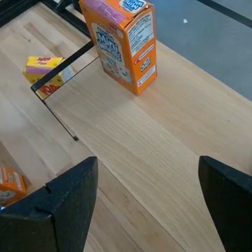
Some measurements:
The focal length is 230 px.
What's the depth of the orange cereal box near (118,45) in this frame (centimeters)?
About 24.7 centimeters.
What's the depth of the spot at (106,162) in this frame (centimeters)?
About 28.7 centimeters.
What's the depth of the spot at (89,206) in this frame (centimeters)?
About 9.0 centimeters.
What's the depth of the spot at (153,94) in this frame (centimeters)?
About 32.2 centimeters.
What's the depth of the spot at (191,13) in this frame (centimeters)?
About 182.6 centimeters.
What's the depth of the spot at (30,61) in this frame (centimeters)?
About 40.5 centimeters.
